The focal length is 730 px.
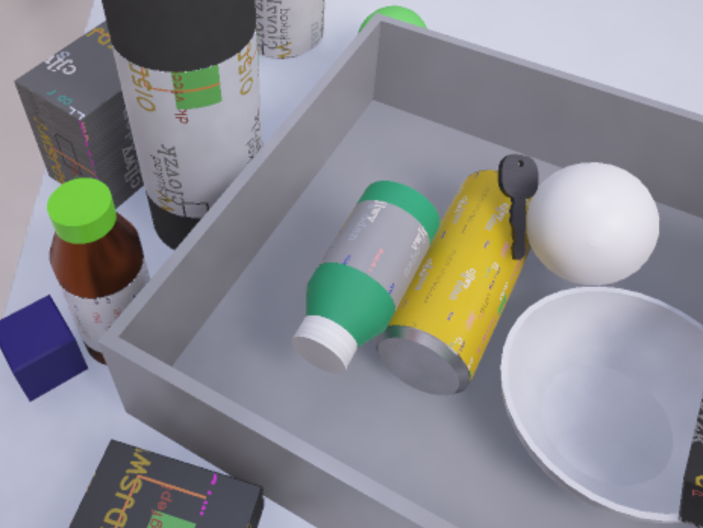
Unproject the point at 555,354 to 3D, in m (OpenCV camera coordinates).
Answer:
(0.111, 0.048, 0.423)

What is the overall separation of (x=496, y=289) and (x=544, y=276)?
0.245ft

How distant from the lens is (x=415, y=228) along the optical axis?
0.389 metres

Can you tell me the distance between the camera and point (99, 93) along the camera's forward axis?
0.421 m

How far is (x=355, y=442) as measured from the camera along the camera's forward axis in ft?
1.298

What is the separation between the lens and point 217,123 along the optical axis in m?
0.376

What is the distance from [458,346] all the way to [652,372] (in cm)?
11.8

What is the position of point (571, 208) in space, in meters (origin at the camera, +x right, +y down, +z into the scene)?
(0.112, -0.029, 0.388)

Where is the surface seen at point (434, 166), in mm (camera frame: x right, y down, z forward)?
(57, -69, 517)

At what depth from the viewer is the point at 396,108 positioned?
550 millimetres

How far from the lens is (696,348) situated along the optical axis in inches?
16.08

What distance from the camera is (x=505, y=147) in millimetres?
531

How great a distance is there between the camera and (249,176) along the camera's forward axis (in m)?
0.405

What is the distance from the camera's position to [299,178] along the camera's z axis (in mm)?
477

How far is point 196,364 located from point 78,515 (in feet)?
0.337
